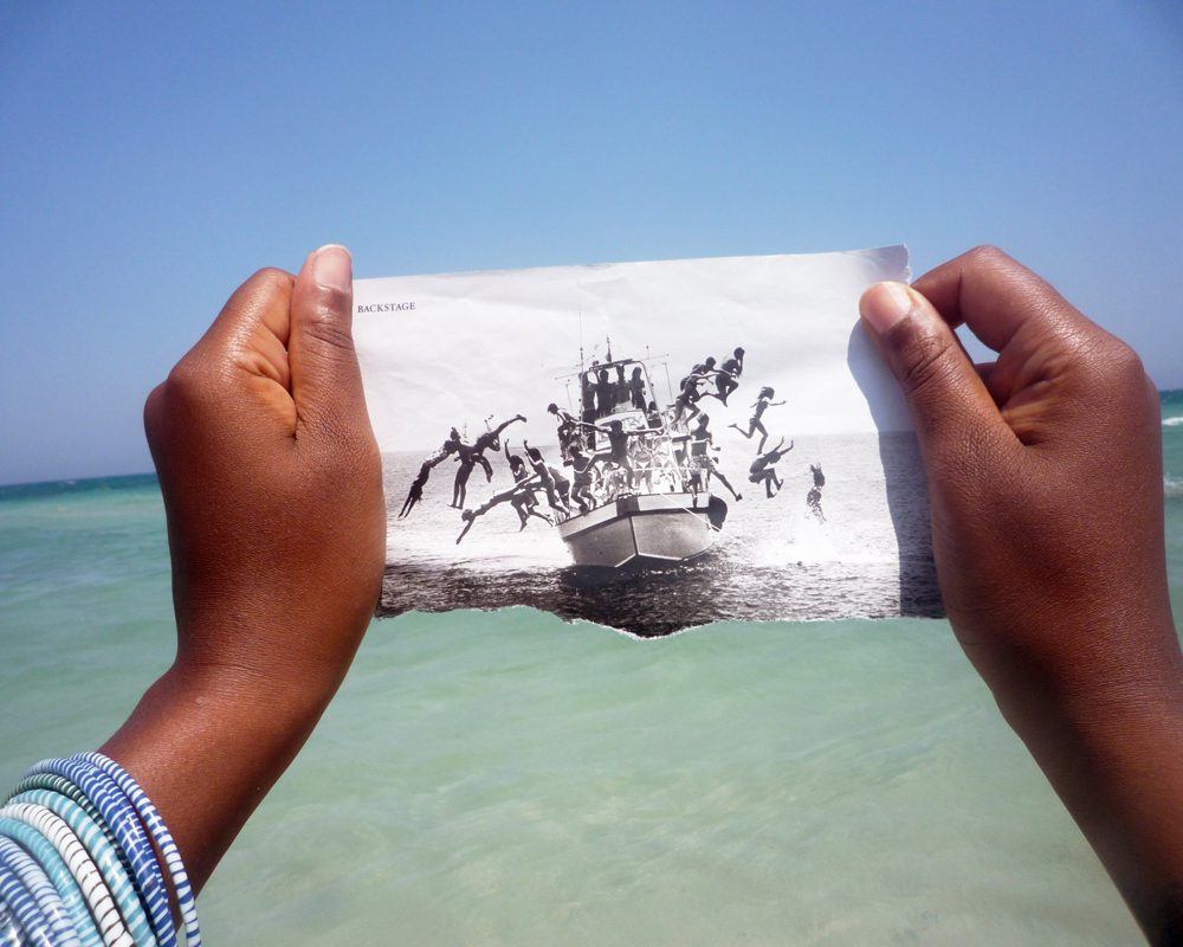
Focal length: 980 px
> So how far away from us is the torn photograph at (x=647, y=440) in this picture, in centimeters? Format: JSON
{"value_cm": 34.4}
